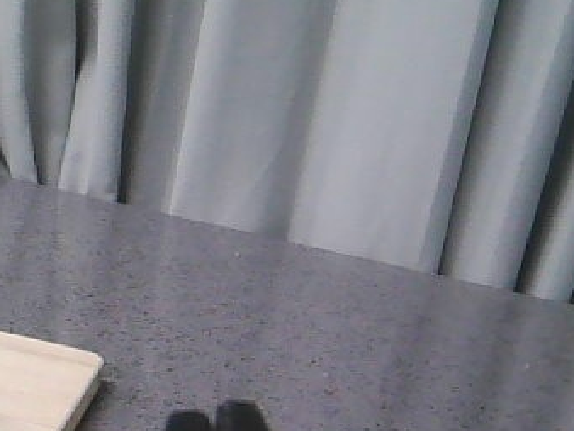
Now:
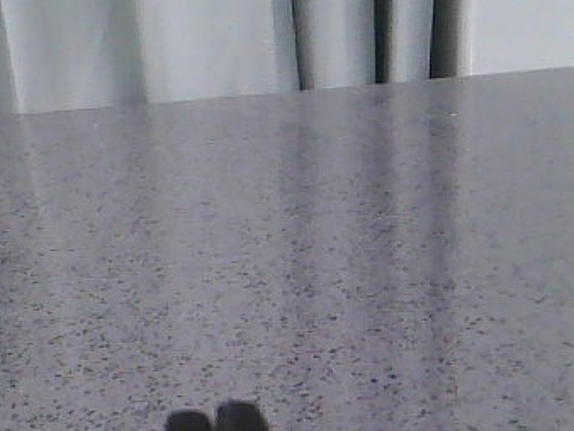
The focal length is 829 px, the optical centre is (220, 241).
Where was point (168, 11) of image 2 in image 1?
[335, 162]
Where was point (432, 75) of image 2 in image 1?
[572, 300]
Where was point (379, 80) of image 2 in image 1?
[518, 289]
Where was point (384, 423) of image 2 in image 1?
out of view
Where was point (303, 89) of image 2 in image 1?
[440, 273]
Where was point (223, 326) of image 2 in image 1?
out of view
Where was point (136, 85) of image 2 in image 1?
[283, 218]
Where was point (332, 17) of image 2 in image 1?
[490, 215]
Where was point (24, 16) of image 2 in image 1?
[202, 130]
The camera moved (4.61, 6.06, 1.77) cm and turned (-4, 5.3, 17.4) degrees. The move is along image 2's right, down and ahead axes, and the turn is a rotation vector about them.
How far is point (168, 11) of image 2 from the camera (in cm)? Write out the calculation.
Same point in image 1: (335, 162)
Lens distortion: small
Without the rotation = (335, 162) rotated by (4, -5.3, -17.4) degrees = (222, 85)
Shift in y = 85 - 11 = 74 px
Pixels from centre = 85 - 241 = -156 px
Depth = (focal length * move down - pixels from centre * move ahead) / shift = (829 * 6.06 - (-156) * 1.77) / 74 = (5023.74 - (-276.12)) / 74 = 5299.86 / 74 = 71.6 cm
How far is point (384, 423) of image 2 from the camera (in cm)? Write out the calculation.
Same point in image 1: out of view, so can't triangulate
Estimated depth ~ 27.4 cm
